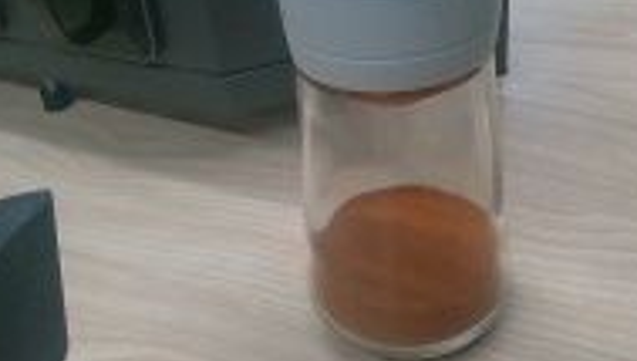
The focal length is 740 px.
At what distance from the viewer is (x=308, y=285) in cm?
29.0

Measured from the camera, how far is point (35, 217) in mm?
88

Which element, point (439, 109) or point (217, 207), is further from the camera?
point (217, 207)

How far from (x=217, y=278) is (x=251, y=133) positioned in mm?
109

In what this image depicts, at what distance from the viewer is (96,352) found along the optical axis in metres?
0.27

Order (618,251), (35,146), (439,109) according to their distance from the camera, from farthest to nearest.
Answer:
(35,146) → (618,251) → (439,109)

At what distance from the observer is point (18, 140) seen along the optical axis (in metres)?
0.41

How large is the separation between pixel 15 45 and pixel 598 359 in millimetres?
349

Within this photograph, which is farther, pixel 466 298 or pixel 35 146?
pixel 35 146

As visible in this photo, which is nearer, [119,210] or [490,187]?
[490,187]

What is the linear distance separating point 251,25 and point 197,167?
0.07 metres

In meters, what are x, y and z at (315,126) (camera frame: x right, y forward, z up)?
(-0.001, 0.215, 0.016)

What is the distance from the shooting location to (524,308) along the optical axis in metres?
0.27

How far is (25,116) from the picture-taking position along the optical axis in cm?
43.0

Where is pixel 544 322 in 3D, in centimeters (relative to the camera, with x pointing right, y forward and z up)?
(8.0, 26.0, -5.0)

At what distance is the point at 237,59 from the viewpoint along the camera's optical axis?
348 millimetres

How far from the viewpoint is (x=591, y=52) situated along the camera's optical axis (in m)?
0.41

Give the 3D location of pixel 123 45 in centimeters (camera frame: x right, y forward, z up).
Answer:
(-9.8, 36.9, 6.8)

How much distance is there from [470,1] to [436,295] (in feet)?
0.31

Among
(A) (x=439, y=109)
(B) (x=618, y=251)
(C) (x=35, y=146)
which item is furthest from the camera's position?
(C) (x=35, y=146)

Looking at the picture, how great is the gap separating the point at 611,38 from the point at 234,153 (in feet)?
0.75

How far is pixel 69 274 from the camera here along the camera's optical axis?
1.018ft

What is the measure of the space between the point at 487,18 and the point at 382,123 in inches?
1.53
